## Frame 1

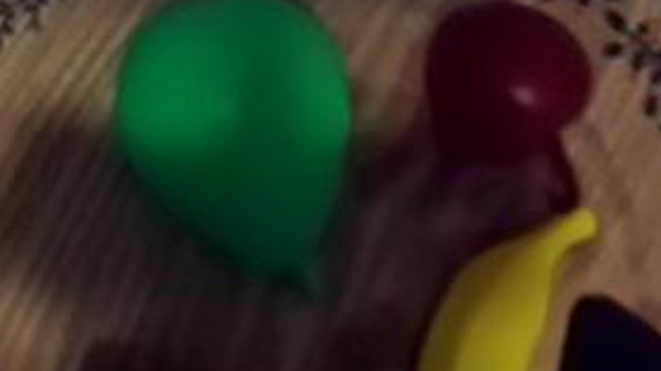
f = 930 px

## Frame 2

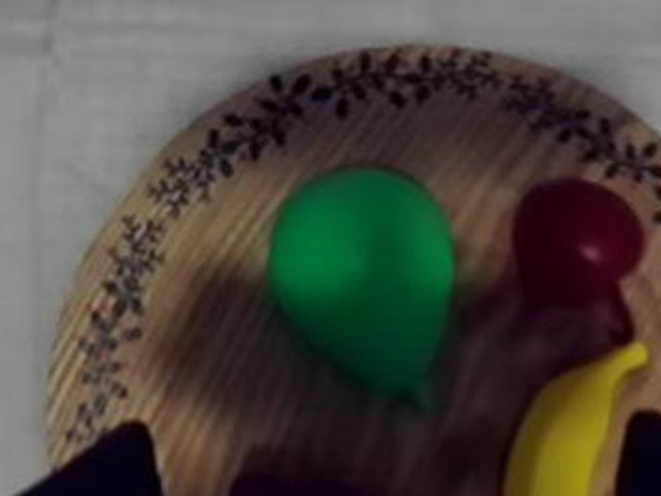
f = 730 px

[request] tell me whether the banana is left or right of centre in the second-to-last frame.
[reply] right
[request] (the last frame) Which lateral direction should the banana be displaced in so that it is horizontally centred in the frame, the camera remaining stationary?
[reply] left
